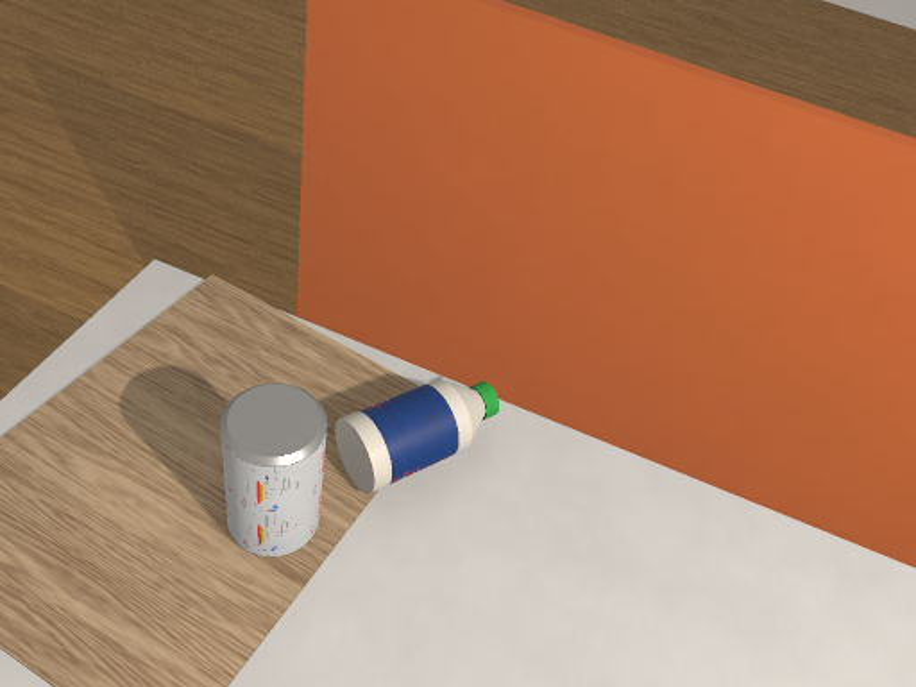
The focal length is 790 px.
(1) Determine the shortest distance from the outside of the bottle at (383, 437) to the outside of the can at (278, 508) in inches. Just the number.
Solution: 1.4
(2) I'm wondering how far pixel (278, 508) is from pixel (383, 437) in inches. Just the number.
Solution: 3.9
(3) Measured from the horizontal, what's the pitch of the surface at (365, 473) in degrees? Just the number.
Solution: 89
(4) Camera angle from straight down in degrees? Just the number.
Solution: 44
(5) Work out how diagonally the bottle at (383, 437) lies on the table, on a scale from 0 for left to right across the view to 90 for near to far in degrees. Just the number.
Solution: 34
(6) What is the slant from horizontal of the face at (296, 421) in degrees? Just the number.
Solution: 0
